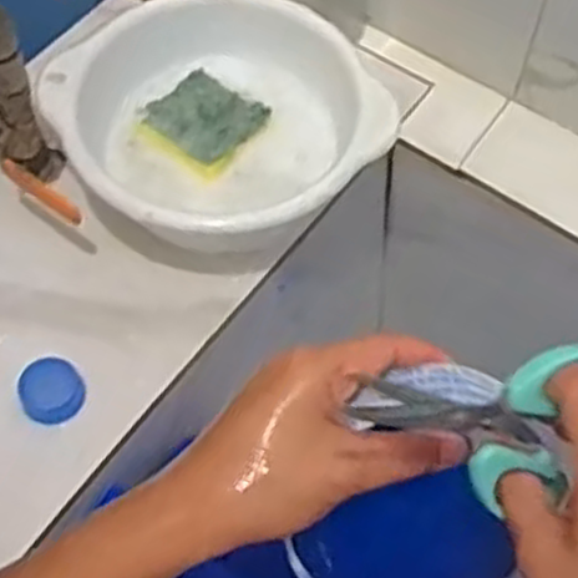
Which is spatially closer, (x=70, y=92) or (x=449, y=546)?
(x=449, y=546)

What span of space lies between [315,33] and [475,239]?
0.633 feet

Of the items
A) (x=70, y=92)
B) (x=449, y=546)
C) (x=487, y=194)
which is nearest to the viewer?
(x=449, y=546)

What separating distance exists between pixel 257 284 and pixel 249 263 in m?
0.016

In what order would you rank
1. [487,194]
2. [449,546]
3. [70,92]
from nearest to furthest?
[449,546]
[70,92]
[487,194]

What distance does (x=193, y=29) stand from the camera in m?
0.691

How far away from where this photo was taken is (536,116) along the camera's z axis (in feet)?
2.376

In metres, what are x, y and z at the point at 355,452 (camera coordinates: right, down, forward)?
(0.026, 0.063, 0.368)

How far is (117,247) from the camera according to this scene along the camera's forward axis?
2.286 ft

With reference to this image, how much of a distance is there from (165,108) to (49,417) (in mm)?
233

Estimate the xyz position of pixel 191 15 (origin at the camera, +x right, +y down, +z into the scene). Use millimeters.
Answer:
(-70, -198, 689)

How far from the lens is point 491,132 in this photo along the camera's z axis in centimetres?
72.0

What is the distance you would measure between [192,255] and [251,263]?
0.142ft

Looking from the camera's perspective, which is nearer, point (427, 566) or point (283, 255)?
point (427, 566)

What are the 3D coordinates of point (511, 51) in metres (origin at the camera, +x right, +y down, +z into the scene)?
(0.166, -0.178, 0.705)

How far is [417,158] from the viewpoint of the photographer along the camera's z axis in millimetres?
716

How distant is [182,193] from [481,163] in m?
0.227

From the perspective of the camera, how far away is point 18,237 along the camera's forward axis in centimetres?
68.6

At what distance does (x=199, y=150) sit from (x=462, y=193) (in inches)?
7.78

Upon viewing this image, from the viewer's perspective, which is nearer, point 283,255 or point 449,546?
point 449,546

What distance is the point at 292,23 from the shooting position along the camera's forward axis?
688 mm

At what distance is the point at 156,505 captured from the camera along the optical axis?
36.0 centimetres

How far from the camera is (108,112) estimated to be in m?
0.676
